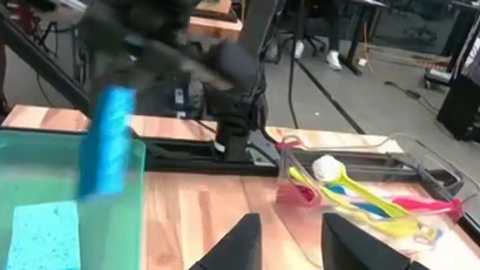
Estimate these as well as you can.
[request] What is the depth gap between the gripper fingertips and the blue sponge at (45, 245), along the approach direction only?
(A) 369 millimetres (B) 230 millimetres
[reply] (B) 230 millimetres
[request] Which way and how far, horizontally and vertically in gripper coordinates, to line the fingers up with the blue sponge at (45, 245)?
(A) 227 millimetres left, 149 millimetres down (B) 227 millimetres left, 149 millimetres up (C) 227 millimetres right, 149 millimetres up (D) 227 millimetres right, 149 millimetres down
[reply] (A) 227 millimetres left, 149 millimetres down
